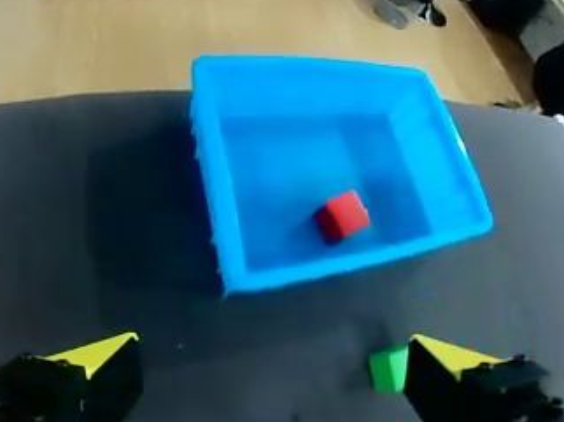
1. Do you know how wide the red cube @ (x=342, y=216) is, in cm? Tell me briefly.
Width-wise, the red cube @ (x=342, y=216) comes in at 3.9 centimetres.
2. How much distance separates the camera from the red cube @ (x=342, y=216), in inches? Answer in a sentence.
From the lens, the red cube @ (x=342, y=216) is about 10.9 inches away.
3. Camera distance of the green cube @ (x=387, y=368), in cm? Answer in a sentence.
From the lens, the green cube @ (x=387, y=368) is about 25.0 centimetres away.
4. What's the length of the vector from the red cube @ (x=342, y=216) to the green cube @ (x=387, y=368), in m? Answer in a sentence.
The vector from the red cube @ (x=342, y=216) to the green cube @ (x=387, y=368) has a length of 0.123 metres.
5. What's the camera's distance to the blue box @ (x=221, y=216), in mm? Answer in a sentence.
The blue box @ (x=221, y=216) lies at roughly 208 millimetres from the camera.
